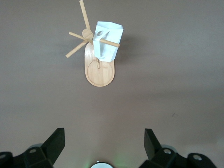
How big is the sideways gap from the hand to the peg at (110, 43), and which way (mm)? Right: 3 mm.
How far in the gripper's pointing direction does the peg at (110, 43) lie beyond the fingertips (mm)? 200 mm.
For the hand to aim right at the peg at (110, 43), up or down according to its camera? Up.
